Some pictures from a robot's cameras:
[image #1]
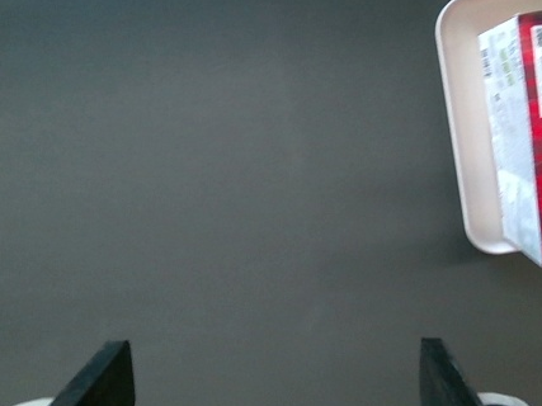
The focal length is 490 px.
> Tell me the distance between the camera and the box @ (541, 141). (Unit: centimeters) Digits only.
38.2
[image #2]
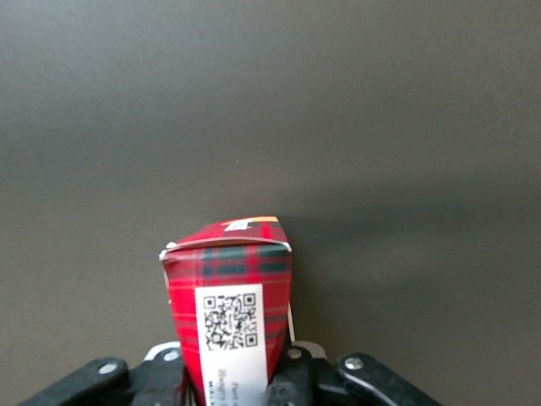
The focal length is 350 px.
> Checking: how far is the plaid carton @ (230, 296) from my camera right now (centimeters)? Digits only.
9.8
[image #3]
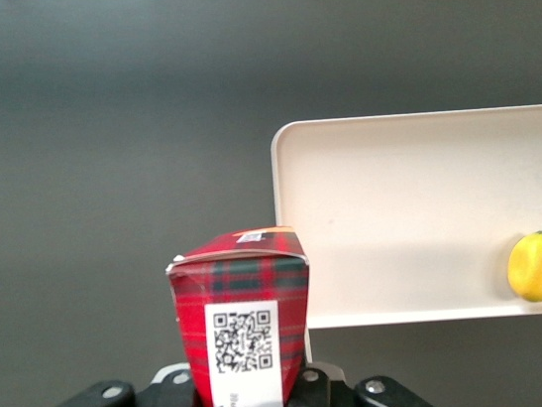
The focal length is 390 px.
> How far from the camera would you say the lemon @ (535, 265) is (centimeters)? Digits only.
45.2
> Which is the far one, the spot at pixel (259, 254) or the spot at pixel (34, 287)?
spot at pixel (34, 287)
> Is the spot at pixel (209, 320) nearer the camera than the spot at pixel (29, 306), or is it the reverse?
spot at pixel (209, 320)
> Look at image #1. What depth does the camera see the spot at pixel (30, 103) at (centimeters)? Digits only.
54.1
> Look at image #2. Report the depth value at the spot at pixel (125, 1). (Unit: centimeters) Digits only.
21.0
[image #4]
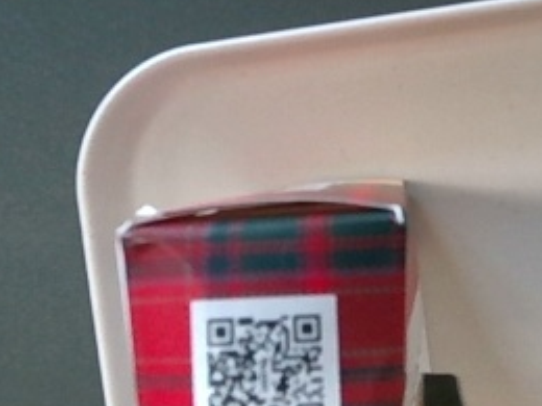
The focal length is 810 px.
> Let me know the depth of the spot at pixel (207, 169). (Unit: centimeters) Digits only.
21.3
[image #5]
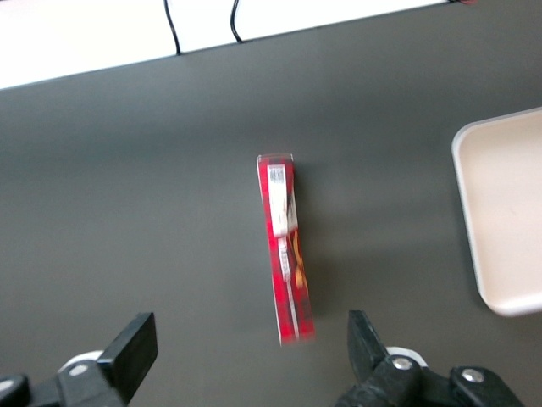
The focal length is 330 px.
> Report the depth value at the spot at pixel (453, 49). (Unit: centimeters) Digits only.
44.9
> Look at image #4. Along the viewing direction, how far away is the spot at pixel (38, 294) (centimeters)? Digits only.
22.3
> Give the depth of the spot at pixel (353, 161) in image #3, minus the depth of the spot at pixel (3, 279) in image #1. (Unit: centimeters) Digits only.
-8.8
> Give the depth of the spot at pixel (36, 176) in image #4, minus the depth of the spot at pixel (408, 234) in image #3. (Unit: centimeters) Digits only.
-26.7
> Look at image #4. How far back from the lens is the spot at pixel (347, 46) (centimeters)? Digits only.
20.4
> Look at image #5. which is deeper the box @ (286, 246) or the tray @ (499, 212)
tray
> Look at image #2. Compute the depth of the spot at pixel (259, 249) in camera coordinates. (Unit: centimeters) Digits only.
9.9
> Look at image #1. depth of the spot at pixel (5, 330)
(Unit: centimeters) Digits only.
58.9
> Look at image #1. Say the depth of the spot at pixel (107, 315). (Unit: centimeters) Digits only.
56.9
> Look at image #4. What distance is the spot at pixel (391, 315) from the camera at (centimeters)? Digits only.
10.3
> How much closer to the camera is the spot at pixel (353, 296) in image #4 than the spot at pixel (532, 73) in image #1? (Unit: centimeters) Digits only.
27.2
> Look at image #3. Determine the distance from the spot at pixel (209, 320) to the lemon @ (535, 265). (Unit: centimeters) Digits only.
48.9
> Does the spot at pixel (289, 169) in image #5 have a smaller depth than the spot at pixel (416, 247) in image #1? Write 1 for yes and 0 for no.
1
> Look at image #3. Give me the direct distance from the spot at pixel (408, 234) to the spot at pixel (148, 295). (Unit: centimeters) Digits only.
34.8
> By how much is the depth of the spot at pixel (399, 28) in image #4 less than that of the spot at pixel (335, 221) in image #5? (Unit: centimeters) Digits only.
26.6
